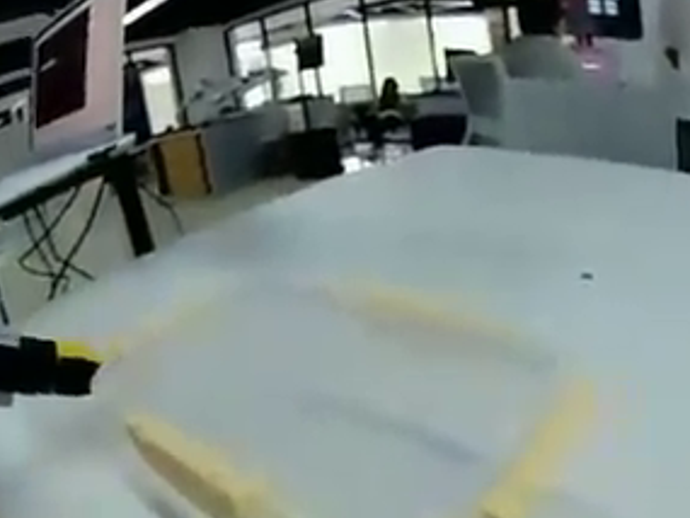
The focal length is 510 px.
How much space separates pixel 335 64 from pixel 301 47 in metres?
0.542

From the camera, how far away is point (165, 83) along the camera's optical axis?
18.078 ft

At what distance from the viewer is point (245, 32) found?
18.531 feet

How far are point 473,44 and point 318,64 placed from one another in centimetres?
161.1

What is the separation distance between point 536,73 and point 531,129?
1154 mm

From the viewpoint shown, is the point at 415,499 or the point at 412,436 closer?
the point at 415,499

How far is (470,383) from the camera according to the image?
0.897ft

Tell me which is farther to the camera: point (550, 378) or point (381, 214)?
point (381, 214)

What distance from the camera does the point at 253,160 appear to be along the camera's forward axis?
5.008 metres

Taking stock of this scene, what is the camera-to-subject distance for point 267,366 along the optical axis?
0.320 metres

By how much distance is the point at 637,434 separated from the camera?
21.4cm

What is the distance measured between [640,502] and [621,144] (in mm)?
1178

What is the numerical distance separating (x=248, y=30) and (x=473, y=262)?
6017 millimetres

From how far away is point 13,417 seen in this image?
30.7 centimetres

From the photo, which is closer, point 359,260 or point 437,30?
point 359,260

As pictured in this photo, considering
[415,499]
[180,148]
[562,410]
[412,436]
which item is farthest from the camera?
[180,148]

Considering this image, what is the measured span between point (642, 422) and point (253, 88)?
5.769 m

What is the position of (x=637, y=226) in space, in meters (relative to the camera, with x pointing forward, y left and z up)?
(0.512, -0.324, 0.054)

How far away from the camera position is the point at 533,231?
0.513 meters

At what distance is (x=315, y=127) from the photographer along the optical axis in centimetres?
501.3

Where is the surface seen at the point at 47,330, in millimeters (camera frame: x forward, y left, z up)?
(456, 300, -57)

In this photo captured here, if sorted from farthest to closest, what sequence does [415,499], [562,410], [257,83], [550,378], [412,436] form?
[257,83] → [550,378] → [412,436] → [415,499] → [562,410]

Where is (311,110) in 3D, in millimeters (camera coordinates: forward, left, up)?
(5069, 324, 1526)
